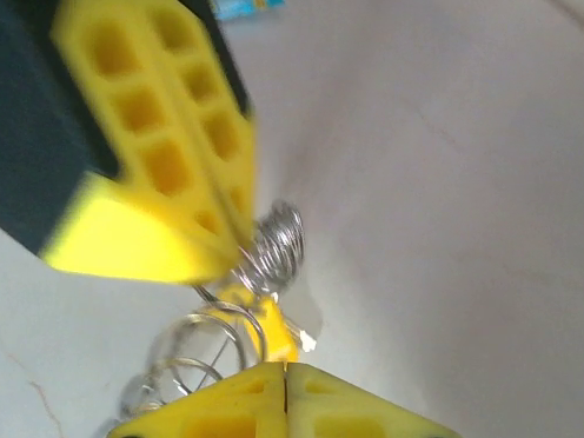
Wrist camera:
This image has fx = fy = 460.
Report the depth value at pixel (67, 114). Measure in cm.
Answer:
7.5
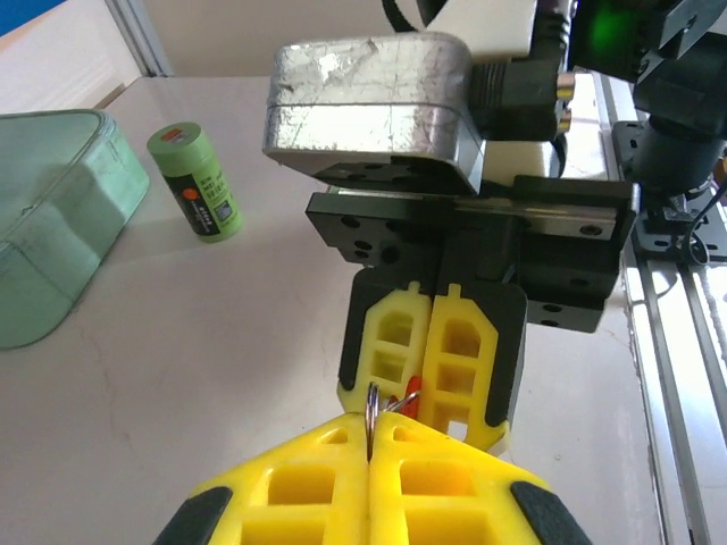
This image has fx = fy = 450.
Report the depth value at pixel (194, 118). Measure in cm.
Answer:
63.1
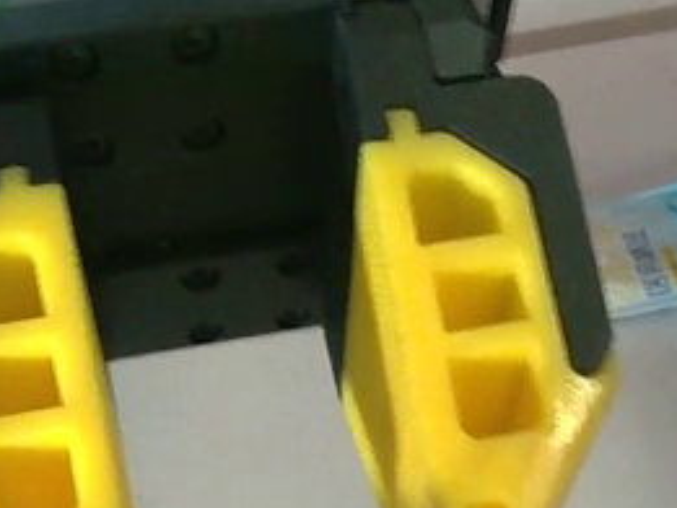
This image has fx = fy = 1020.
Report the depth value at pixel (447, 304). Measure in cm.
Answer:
12.9
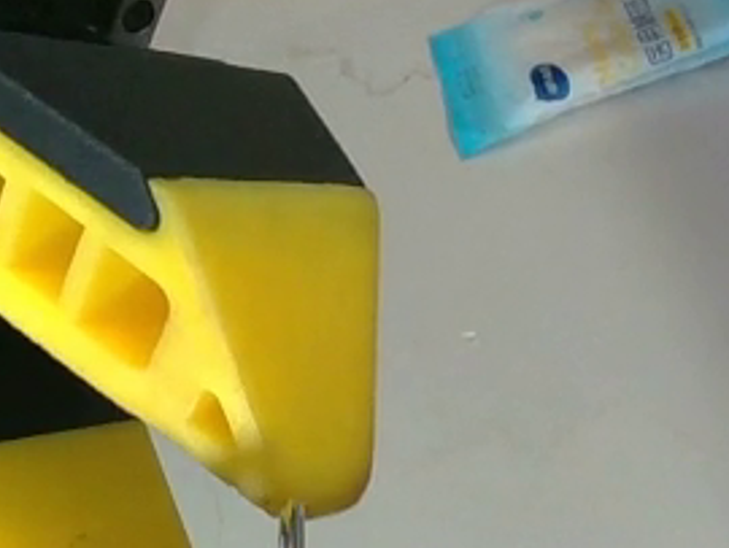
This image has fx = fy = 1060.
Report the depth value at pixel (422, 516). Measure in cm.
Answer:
37.3
